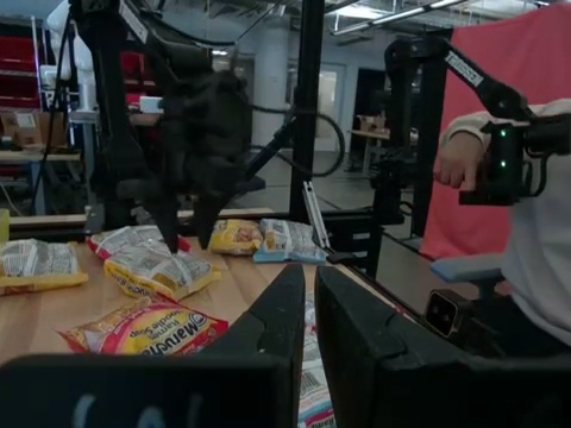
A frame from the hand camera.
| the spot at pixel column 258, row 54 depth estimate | 4687 mm |
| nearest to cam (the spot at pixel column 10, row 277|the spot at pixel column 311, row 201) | The spot at pixel column 10, row 277 |
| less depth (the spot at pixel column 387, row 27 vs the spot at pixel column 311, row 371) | The spot at pixel column 311, row 371 |
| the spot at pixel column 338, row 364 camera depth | 82 mm |
